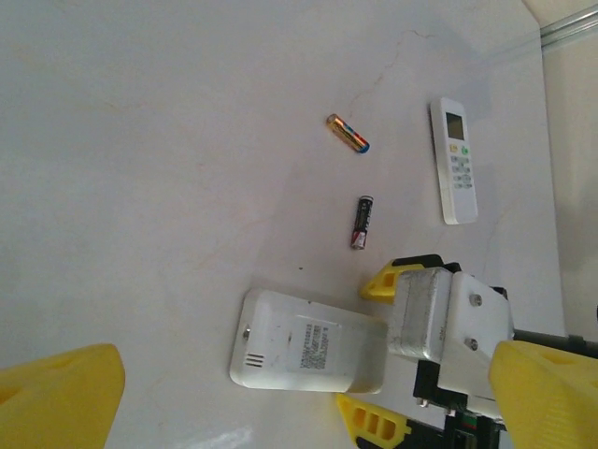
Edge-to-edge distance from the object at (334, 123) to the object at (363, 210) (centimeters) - 4 cm
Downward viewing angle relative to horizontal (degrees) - 49°
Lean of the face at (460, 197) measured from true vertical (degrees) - 87°
